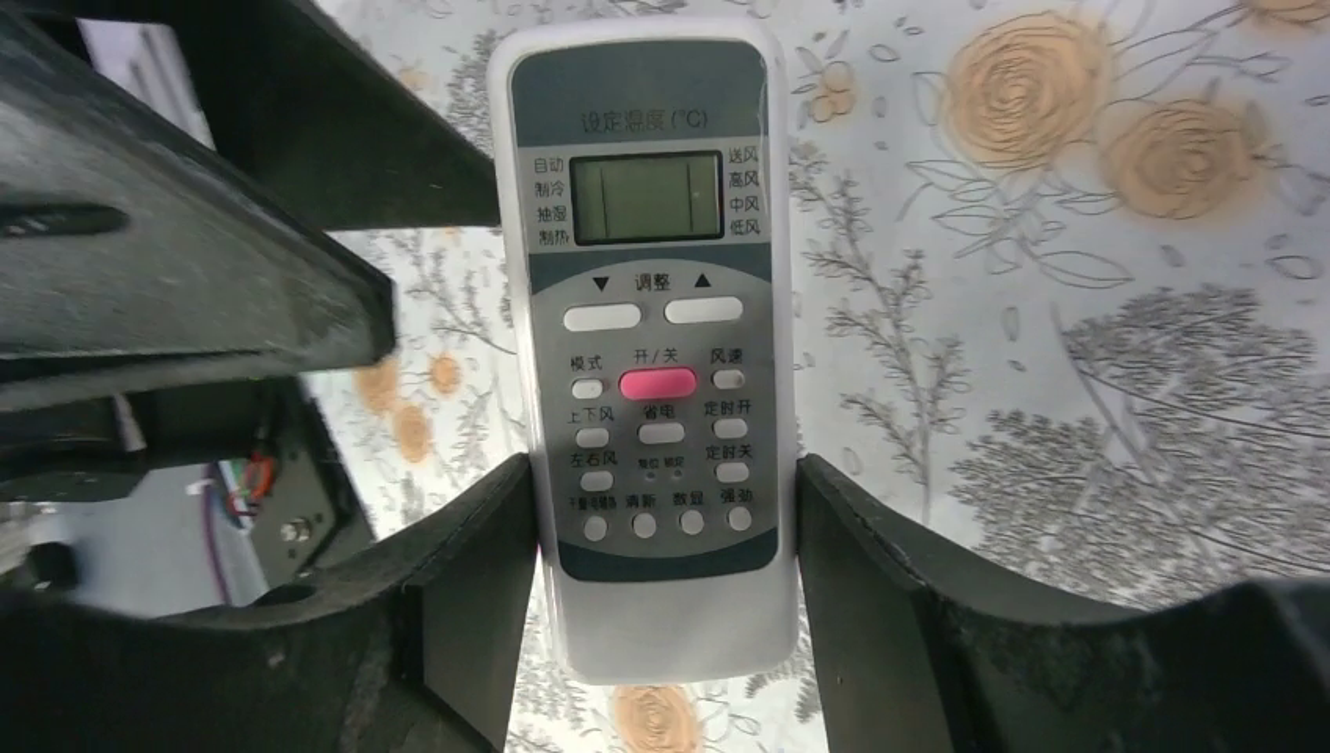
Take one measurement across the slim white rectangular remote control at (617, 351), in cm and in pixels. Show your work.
Actual span ≈ 5.0 cm
Edges: (520, 356), (791, 344)
Span in pixels = √((791 - 520)² + (356 - 344)²) = 271 px
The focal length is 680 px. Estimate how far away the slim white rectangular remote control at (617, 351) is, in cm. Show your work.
Distance = focal length × actual span / span in pixels = 680 × 5.0 / 271 = 12.5 cm
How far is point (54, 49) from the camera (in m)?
0.086
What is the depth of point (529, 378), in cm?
12.7
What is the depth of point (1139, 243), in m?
0.162
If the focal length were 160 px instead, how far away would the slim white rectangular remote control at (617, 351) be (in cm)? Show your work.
Distance = focal length × actual span / span in pixels = 160 × 5.0 / 271 = 3.0 cm
